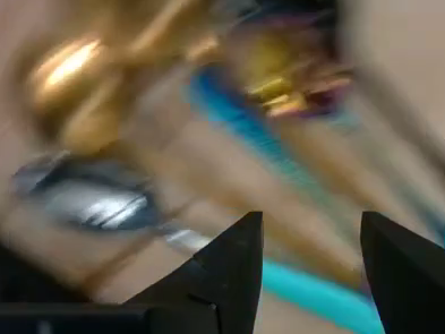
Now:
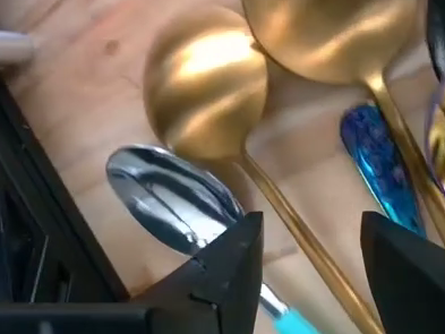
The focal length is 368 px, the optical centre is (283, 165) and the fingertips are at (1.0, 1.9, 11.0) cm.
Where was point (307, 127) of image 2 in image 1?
[163, 100]
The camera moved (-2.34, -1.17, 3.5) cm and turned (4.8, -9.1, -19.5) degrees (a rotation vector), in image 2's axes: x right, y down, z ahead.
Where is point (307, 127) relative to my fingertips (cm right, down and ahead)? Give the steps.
Same point in image 1: (163, 100)
Lens distortion: small
Corrected for the turn = (163, 100) rotated by (-4.8, 9.1, 19.5) degrees = (247, 108)
Parallax in x = 247 - 307 = -60 px
Pixels from centre = 247 - 283 = -36 px
Depth = (focal length * move right - pixels from centre * move ahead) / parallax = (368 * (-2.34) - (-36) * 3.5) / (-60) = (-861.12 - (-126)) / (-60) = -735.12 / (-60) = 12.3 cm
Right of the camera = (x - centre x) * depth / focal length = (307 - 283) * 12.3 / 368 = 0.8 cm
Down from the camera = (y - centre y) * depth / focal length = (127 - 165) * 12.3 / 368 = -1.3 cm
Offset = (right, down, depth) - fingertips = (0.8, -1.3, 12.3) - (1.0, 1.9, 11.0) = (-0.2, -3.2, 1.3) cm
Would closing now pinch that exact spot? no
